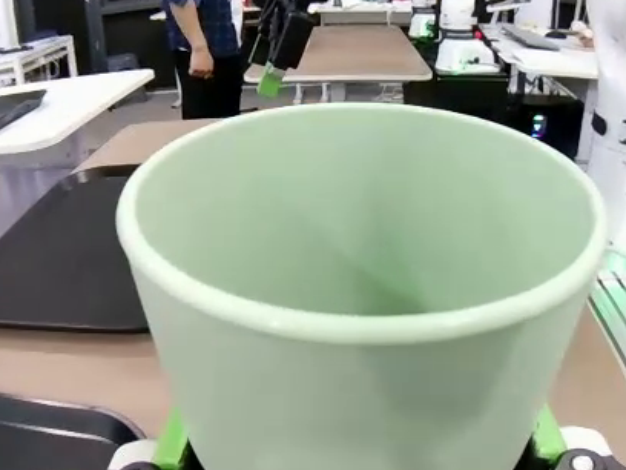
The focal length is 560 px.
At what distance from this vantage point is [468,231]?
0.402 feet

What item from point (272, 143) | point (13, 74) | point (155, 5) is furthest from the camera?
point (155, 5)

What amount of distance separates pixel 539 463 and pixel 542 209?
51 millimetres

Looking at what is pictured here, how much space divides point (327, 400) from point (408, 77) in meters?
1.64

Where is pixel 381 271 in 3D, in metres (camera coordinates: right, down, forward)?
(0.017, 0.009, 0.139)

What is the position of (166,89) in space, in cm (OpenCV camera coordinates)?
(-133.7, -130.0, 480.9)

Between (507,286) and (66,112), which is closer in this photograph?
(507,286)

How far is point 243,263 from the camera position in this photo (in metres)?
0.13

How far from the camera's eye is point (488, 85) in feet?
5.49

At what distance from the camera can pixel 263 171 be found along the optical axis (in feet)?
0.40

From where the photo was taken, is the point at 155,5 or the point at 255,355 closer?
the point at 255,355

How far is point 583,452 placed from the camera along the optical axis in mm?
95

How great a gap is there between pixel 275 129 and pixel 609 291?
2.264 ft

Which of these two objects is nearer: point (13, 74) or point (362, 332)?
point (362, 332)

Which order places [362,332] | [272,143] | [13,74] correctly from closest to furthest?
[362,332] → [272,143] → [13,74]

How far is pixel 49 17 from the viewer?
180.43 inches

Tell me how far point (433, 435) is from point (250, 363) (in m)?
0.03

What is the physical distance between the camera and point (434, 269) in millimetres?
133

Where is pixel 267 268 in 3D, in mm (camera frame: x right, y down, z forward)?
(-11, 8, 133)

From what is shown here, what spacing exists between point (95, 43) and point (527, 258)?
5226 mm

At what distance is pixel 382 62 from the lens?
1.81 m

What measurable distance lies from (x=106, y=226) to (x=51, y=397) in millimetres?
255

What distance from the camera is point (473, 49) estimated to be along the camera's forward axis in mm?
1717
